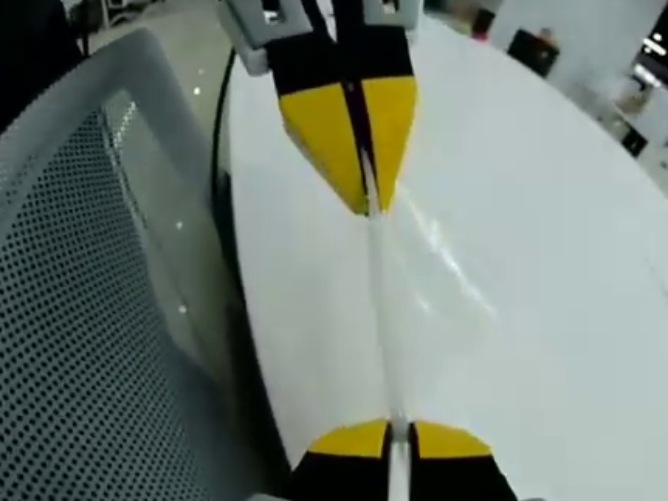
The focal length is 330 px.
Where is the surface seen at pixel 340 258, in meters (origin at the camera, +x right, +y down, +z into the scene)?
(0.005, 0.006, 0.257)

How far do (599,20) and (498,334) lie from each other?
8.777ft

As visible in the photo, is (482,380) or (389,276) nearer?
(482,380)

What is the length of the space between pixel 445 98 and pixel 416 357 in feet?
1.645

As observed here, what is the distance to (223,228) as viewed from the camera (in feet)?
0.855

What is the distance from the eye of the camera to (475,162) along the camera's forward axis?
0.400 metres

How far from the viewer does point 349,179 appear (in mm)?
119

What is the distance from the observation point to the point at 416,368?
0.682 ft

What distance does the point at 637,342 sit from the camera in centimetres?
24.7

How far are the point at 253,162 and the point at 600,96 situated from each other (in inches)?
105.91

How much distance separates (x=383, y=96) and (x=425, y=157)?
0.938 ft

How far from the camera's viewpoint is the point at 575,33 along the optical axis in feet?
4.886

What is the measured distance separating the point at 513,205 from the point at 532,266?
95mm

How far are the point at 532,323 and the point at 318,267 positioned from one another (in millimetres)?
190

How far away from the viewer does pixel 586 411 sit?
0.629 ft

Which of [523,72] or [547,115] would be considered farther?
[523,72]

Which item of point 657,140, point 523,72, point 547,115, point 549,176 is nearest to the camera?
point 549,176

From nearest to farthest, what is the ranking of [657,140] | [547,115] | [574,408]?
1. [574,408]
2. [547,115]
3. [657,140]

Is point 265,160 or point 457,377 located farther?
point 265,160

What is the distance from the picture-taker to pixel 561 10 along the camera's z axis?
145.1 cm

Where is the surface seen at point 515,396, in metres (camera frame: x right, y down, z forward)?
(0.131, 0.110, 0.200)

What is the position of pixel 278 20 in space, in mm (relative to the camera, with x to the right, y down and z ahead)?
(-26, -86, 102)

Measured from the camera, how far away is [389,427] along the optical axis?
0.098 metres
